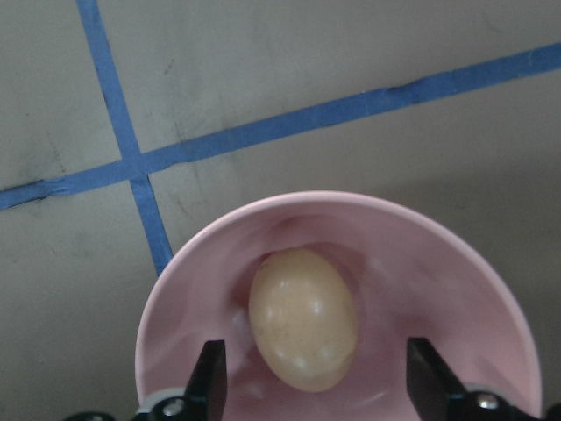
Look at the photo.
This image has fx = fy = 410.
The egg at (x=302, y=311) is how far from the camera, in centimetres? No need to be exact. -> roughly 16 cm
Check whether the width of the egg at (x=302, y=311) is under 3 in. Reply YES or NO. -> YES
